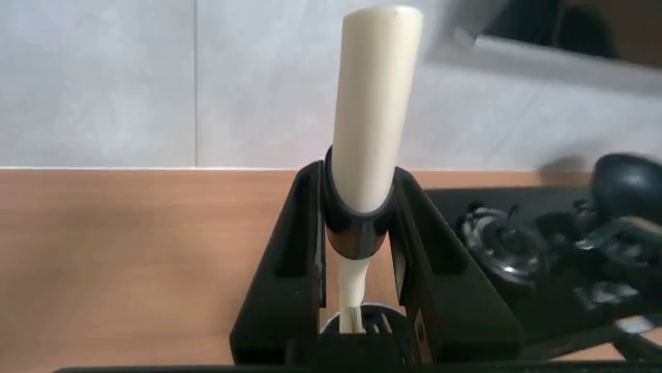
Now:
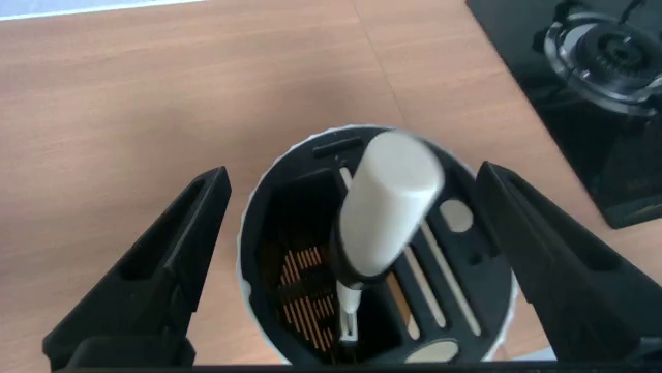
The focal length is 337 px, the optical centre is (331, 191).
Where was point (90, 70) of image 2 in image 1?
[148, 220]
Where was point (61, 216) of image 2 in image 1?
[120, 341]
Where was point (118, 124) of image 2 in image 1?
[168, 266]
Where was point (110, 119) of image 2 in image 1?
[162, 261]
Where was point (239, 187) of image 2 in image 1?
hidden
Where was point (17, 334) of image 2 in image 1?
out of view
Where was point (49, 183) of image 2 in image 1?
[111, 312]
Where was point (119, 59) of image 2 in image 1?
[170, 212]
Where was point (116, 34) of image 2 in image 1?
[169, 192]
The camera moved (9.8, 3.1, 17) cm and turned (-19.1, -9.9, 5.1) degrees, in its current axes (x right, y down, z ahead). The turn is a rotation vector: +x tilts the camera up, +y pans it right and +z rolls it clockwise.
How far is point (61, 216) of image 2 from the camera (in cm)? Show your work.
Same point in image 1: (120, 341)
Lens distortion: small
With the camera's turn undone = (120, 341) rotated by (19.1, 9.9, -5.1) degrees = (215, 226)
Shift in x = 215 - 61 = 154 px
Pixels from centre = 215 - 331 = -116 px
Depth = (focal length · move right - pixels from centre · move ahead) / shift = (337 · 9.8 - (-116) · 17) / 154 = (3302.6 - (-1972)) / 154 = 5274.6 / 154 = 34.3 cm
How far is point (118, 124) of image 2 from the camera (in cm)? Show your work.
Same point in image 1: (168, 266)
Lens distortion: small
With the camera's turn undone = (168, 266) rotated by (19.1, 9.9, -5.1) degrees = (240, 162)
Shift in x = 240 - 118 = 122 px
Pixels from centre = 240 - 331 = -91 px
Depth = (focal length · move right - pixels from centre · move ahead) / shift = (337 · 9.8 - (-91) · 17) / 122 = (3302.6 - (-1547)) / 122 = 4849.6 / 122 = 39.8 cm
